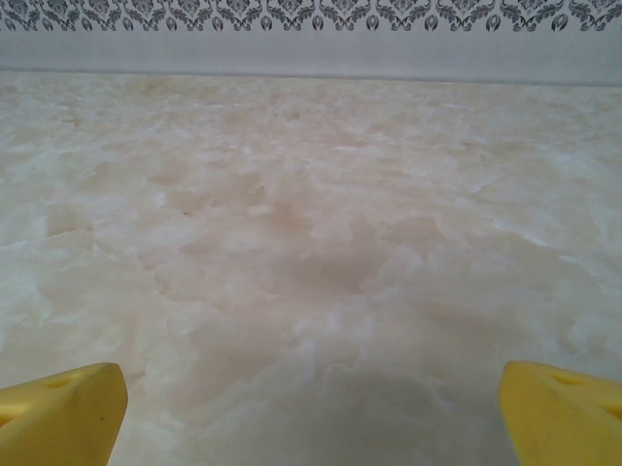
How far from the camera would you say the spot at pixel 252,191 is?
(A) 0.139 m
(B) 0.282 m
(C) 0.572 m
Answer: (B)
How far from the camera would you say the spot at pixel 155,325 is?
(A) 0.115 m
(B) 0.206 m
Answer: (B)
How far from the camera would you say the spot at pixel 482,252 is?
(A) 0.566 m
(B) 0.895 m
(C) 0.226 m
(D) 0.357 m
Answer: (C)
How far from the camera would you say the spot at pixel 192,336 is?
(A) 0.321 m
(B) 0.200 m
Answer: (B)
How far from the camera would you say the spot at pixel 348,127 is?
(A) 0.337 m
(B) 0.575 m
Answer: (A)
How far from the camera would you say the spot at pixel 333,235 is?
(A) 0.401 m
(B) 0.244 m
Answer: (B)
